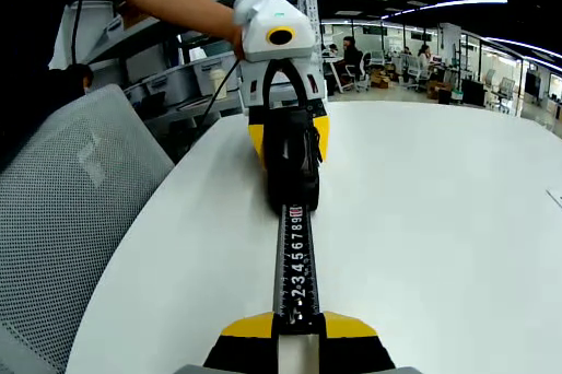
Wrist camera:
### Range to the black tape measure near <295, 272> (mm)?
144 millimeters

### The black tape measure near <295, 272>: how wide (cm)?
2.5 centimeters

